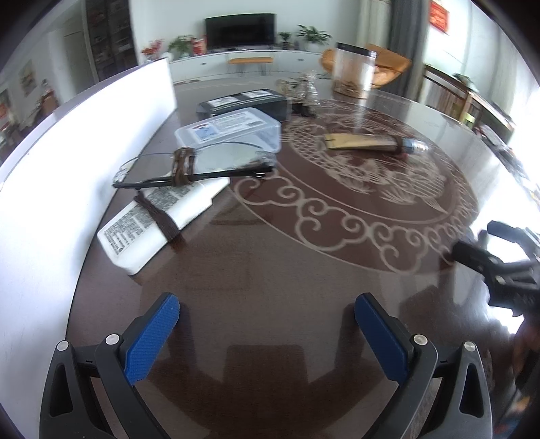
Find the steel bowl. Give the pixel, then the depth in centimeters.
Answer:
I don't see the steel bowl anywhere in the frame.
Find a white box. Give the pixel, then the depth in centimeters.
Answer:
138,243, 11.5 centimeters
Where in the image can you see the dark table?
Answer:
270,270
